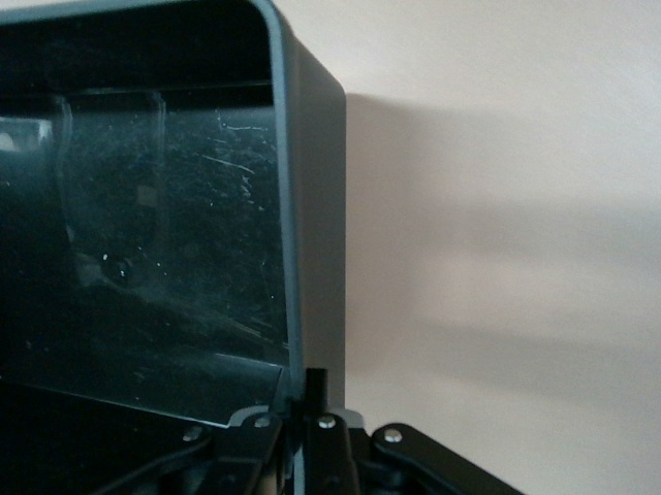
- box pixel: (310, 206)
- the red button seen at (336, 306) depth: can't see any red button
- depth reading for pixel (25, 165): 11 inches
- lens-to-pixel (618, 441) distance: 10 inches
